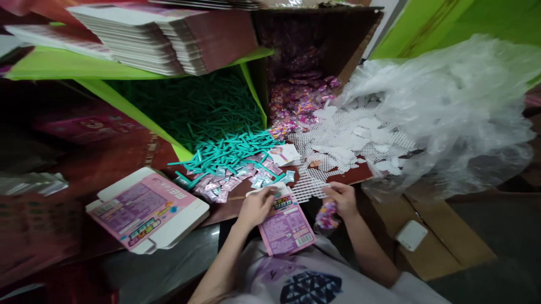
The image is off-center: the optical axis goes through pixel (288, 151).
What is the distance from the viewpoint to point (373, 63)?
0.451 meters

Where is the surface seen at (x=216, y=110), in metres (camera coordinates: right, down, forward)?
(-0.325, -0.243, 0.602)

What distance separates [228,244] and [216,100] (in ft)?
2.194

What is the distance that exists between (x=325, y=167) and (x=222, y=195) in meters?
0.373

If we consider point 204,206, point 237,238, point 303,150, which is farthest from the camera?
point 303,150

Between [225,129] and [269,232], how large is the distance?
1.709 feet

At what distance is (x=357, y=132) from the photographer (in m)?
0.523

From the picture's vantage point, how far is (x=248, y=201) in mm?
326

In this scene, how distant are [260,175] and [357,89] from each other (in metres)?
0.518

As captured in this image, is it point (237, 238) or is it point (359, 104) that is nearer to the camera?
point (237, 238)

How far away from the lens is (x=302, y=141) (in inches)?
21.59

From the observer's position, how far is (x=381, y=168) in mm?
527

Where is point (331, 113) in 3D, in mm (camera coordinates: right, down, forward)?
(168, -197, 528)

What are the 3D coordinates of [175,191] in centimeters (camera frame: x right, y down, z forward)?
(-32.6, 15.4, 38.7)

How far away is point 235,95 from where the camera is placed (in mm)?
615

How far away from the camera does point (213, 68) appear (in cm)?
26.5

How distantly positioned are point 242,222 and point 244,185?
0.179m

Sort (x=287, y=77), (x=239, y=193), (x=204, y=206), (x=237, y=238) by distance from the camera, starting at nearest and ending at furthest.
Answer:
(x=237, y=238)
(x=204, y=206)
(x=239, y=193)
(x=287, y=77)

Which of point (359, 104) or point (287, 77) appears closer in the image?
point (359, 104)

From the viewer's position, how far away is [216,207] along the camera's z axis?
412 millimetres

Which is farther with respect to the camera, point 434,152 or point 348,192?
point 434,152

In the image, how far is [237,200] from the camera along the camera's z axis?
1.418 ft

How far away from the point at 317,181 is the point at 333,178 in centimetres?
20.3
